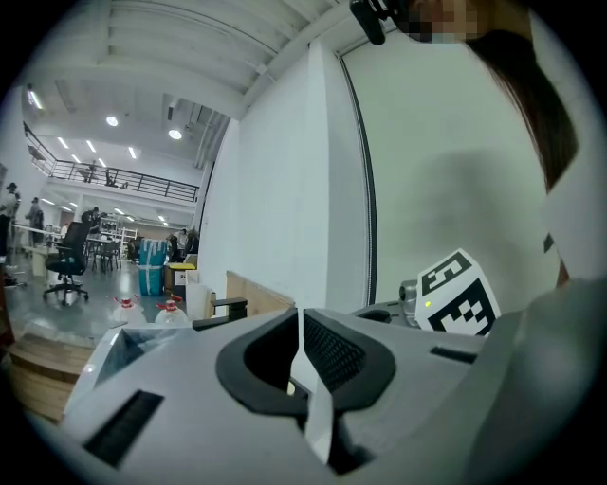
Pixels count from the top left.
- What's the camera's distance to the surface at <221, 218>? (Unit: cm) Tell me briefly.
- Roughly 111.9cm from the viewpoint.
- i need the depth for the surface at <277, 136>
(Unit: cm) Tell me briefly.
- Maybe 62.1cm.
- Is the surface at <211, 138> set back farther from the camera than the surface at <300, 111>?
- Yes.
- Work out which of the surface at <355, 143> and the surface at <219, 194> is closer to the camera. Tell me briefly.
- The surface at <355, 143> is the nearer one.
